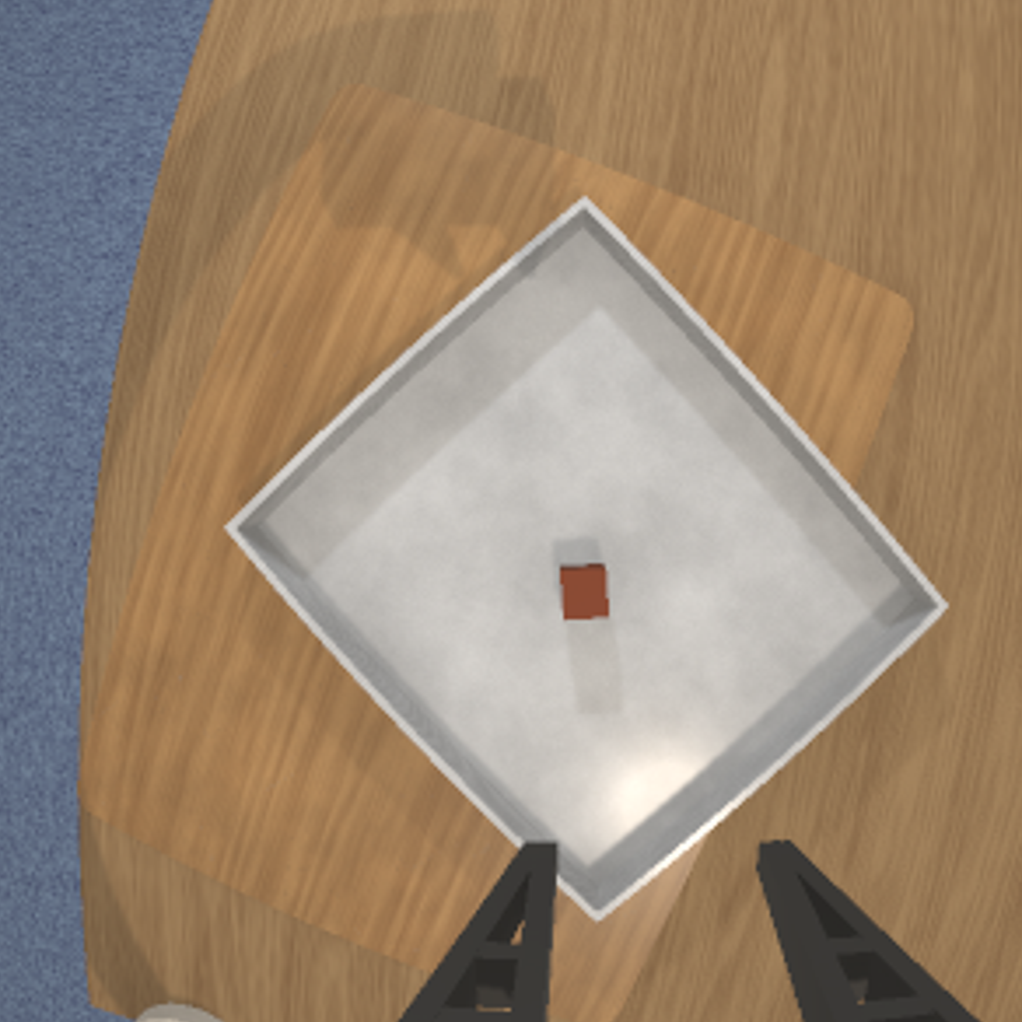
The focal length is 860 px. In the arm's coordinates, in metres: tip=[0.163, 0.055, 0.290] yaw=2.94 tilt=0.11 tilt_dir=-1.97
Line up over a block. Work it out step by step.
Block: at (586, 593)
Where the gripper would land: (596, 601)
Gap right in the image ≈ -0.005 m
Gap up in the image ≈ 0.004 m
Image right, in the arm's axes = (cos(yaw), sin(yaw)) = (cos(2.94), sin(2.94)) = (-0.980, 0.200)
Image up, in the arm's axes = (-sin(yaw), cos(yaw)) = (-0.200, -0.980)
Move = gap right × image right + gap up × image up = -0.005 × (-0.980, 0.200) + 0.004 × (-0.200, -0.980) = (0.004, -0.005) m
New position = tip + move = (0.163, 0.055) + (0.004, -0.005) = (0.167, 0.050) m
Length of the move = √(0.004² + (-0.005)²) = 0.006 m
Already lined up (within 0.02 m)? 0.006 < 0.02, so yes
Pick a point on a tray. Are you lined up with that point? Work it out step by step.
Tray: at (628, 481)
Where the gripper would land: (596, 601)
Gap right in the image ≈ 0.016 m
Gap up in the image ≈ 0.057 m
Image right, in the arm's axes = (cos(yaw), sin(yaw)) = (cos(2.94), sin(2.94)) = (-0.980, 0.200)
Image up, in the arm's axes = (-sin(yaw), cos(yaw)) = (-0.200, -0.980)
Move = gap right × image right + gap up × image up = 0.016 × (-0.980, 0.200) + 0.057 × (-0.200, -0.980) = (-0.027, -0.053) m
New position = tip + move = (0.163, 0.055) + (-0.027, -0.053) = (0.136, 0.002) m
Length of the move = √((-0.027)² + (-0.053)²) = 0.059 m
Lined up (within 0.02 m)? 0.059 ≥ 0.02, so no
